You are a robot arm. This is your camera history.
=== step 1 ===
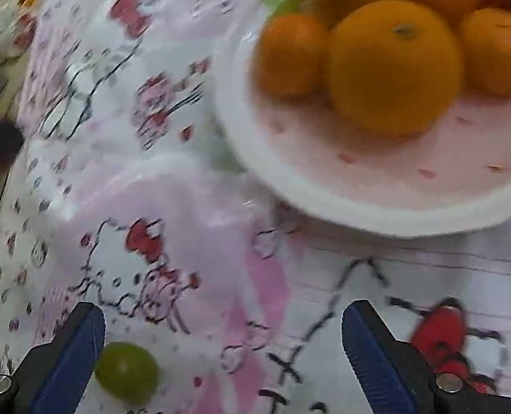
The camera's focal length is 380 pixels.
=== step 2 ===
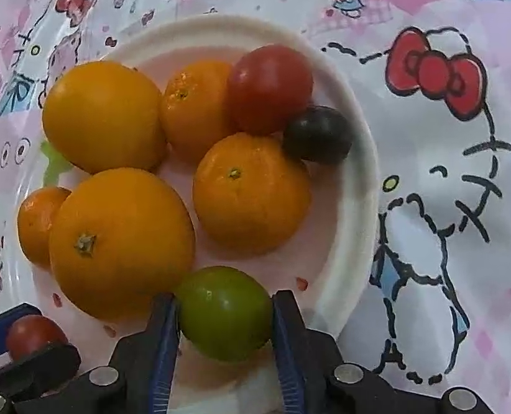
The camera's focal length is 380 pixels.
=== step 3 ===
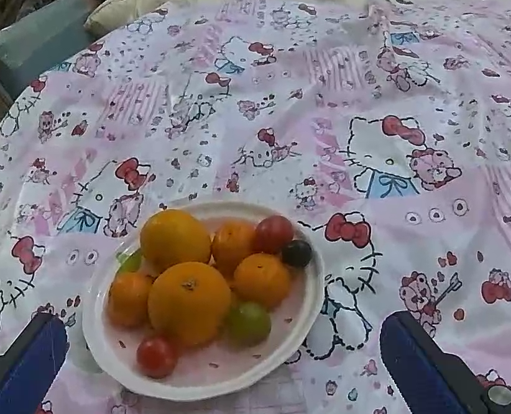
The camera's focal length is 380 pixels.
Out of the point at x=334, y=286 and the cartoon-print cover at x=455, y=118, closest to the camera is the point at x=334, y=286.
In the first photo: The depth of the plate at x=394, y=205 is 15.1 centimetres.
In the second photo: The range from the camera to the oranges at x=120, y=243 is 12.5 centimetres.
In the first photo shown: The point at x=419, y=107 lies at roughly 14.3 centimetres from the camera.
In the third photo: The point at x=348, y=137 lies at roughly 41.8 centimetres from the camera.
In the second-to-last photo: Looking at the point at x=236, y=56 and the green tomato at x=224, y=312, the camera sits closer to the green tomato at x=224, y=312.
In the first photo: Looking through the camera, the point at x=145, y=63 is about 24.6 centimetres away.
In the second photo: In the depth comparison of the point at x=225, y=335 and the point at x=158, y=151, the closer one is the point at x=225, y=335.
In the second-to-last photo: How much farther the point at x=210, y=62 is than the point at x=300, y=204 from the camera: 2.2 centimetres.
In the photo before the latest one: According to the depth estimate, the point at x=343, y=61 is 14.9 centimetres from the camera.
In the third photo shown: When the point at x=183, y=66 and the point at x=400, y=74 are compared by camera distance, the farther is the point at x=183, y=66.
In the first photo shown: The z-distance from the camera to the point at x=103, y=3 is 26.5 centimetres.
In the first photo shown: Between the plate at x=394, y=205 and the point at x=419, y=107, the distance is 4.2 centimetres.
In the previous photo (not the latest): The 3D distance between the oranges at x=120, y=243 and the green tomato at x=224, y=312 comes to 4.5 centimetres.
